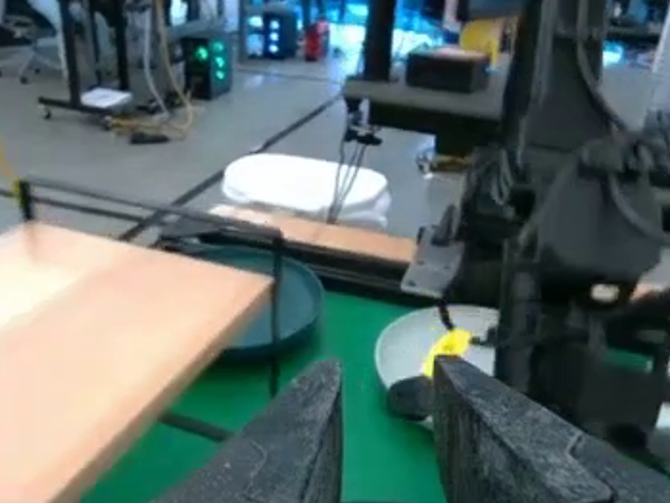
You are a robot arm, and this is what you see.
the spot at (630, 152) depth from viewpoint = 34.1 cm.
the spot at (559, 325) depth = 36.1 cm.
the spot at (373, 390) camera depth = 53.1 cm.
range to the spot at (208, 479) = 6.4 cm.
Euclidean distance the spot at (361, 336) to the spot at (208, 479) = 54.6 cm.
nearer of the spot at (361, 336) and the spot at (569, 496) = The spot at (569, 496).
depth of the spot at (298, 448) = 7.1 cm.
